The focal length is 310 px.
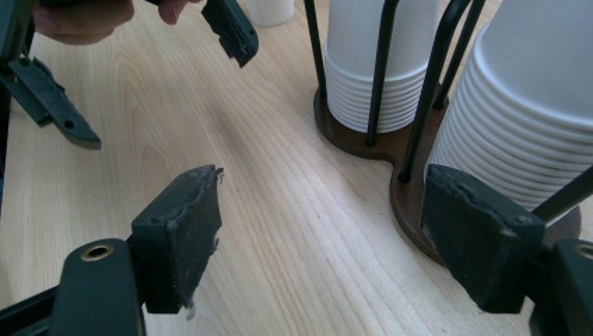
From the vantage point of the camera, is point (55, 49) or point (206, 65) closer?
point (206, 65)

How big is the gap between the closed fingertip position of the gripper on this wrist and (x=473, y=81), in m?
0.077

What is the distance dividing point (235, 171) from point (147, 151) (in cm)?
8.7

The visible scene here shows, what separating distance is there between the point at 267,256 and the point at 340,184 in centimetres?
7.2

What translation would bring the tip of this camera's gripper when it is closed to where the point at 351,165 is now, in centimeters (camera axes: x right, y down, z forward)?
(3.3, -0.8, 11.6)

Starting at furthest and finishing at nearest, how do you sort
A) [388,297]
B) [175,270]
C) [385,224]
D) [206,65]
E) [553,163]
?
1. [206,65]
2. [385,224]
3. [388,297]
4. [553,163]
5. [175,270]

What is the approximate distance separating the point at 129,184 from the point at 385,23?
0.222 m

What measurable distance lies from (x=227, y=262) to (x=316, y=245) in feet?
0.195

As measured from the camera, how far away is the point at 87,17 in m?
0.149

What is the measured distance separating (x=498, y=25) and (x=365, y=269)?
139mm

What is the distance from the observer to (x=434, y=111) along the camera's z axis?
0.765 feet

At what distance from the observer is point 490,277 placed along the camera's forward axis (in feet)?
0.224

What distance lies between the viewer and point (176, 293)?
69 millimetres

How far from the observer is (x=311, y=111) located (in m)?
0.267

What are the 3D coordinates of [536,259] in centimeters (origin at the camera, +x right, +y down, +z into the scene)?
(5.1, 2.0, 6.4)

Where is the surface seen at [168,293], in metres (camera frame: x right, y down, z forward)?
(-0.029, 0.029, 0.069)

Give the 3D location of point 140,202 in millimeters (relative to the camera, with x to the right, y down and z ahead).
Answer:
(-120, 27, 235)

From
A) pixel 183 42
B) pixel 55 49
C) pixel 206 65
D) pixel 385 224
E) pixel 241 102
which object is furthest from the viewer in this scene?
pixel 55 49

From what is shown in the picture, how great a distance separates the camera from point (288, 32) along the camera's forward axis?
0.342m

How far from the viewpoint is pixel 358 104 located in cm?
20.7

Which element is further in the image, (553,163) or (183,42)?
(183,42)

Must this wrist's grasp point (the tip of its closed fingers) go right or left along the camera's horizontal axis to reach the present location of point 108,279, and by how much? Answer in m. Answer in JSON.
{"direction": "left", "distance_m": 0.044}

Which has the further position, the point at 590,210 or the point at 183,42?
the point at 183,42

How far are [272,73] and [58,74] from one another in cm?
26.4

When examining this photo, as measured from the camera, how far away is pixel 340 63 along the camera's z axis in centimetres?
19.6

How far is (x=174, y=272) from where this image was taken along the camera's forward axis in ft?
0.221

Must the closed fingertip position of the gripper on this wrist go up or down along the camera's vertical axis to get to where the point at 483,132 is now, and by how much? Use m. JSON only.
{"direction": "up", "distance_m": 0.021}
